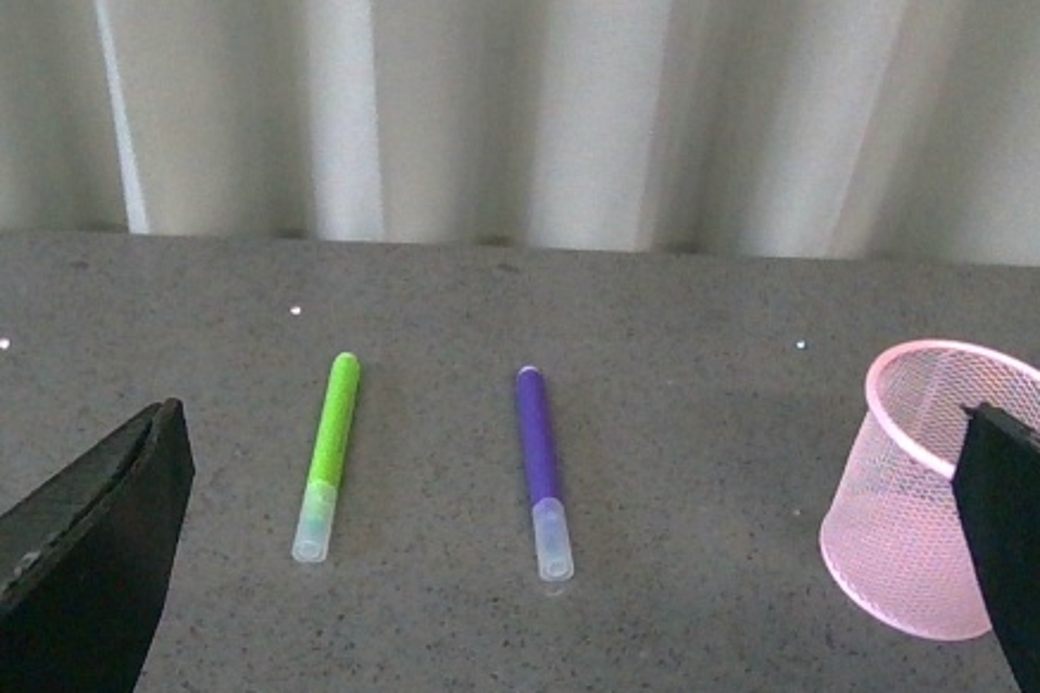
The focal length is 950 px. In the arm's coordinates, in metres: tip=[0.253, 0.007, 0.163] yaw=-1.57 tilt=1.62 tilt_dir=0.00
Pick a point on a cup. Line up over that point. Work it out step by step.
Cup: pixel (893, 529)
Where the gripper would land: below the picture
Offset right in the picture: about 0.170 m
Offset up in the picture: about 0.211 m
Picture right, in the arm's axes = (cos(yaw), sin(yaw)) = (cos(-1.57), sin(-1.57)) = (0.001, -1.000)
Picture up, in the arm's axes = (-sin(yaw), cos(yaw)) = (1.000, 0.001)
Move = offset right * picture right + offset up * picture up = 0.170 * (0.001, -1.000) + 0.211 * (1.000, 0.001) = (0.211, -0.170) m
Target = tip + move = (0.253, 0.007) + (0.211, -0.170) = (0.464, -0.163) m
Distance to move = sqrt(0.211^2 + (-0.170)^2) = 0.271 m
Lined up to begin with (within 0.02 m)? 0.271 >= 0.02, so no
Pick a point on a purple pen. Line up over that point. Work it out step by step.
Purple pen: pixel (543, 470)
Where the gripper would land: below the picture
Offset right in the picture: about 0.032 m
Offset up in the picture: about 0.286 m
Picture right, in the arm's axes = (cos(yaw), sin(yaw)) = (cos(-1.57), sin(-1.57)) = (0.001, -1.000)
Picture up, in the arm's axes = (-sin(yaw), cos(yaw)) = (1.000, 0.001)
Move = offset right * picture right + offset up * picture up = 0.032 * (0.001, -1.000) + 0.286 * (1.000, 0.001) = (0.286, -0.032) m
Target = tip + move = (0.253, 0.007) + (0.286, -0.032) = (0.539, -0.025) m
Distance to move = sqrt(0.286^2 + (-0.032)^2) = 0.288 m
Lined up to begin with (within 0.02 m)? 0.288 >= 0.02, so no
